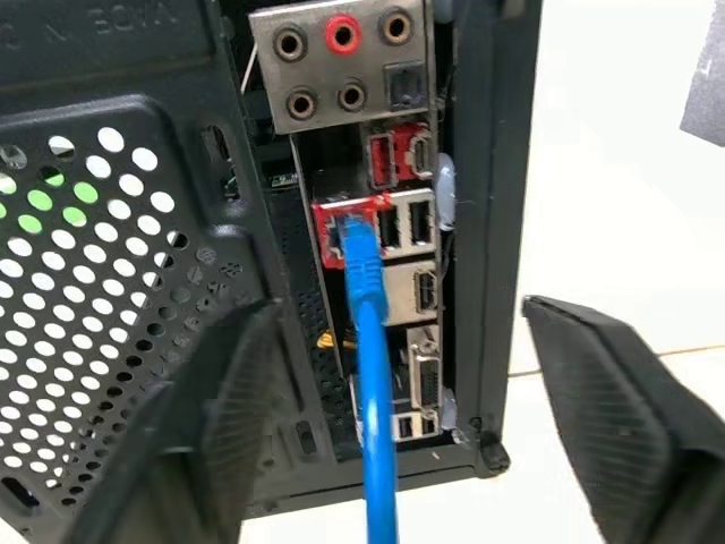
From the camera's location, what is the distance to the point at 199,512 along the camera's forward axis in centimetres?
6.5

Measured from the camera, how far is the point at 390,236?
0.406 feet

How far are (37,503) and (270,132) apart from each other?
0.162 metres

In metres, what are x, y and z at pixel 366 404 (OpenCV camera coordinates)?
(0.002, 0.022, 0.075)

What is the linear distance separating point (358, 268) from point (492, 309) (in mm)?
61

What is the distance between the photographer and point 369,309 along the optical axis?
0.087 meters

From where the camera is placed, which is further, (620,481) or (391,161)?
(391,161)

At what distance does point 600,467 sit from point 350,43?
0.093m

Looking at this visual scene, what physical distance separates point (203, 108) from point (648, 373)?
0.097m

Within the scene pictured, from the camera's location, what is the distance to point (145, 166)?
100mm

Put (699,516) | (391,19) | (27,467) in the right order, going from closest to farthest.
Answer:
(699,516) → (391,19) → (27,467)

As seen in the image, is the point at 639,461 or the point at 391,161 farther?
the point at 391,161

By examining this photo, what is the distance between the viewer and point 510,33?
9.6cm

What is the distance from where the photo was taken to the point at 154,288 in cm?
11.8

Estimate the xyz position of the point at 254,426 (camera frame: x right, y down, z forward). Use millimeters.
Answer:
(-18, 28, 80)

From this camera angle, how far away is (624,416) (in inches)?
2.63

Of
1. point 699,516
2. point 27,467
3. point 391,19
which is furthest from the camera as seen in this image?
point 27,467

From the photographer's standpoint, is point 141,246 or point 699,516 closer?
point 699,516

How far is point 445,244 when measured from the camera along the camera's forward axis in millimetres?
126

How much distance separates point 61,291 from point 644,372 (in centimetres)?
13.0

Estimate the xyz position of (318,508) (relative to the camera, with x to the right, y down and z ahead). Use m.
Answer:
(-0.016, 0.098, 0.183)

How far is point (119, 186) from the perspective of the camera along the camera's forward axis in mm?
102
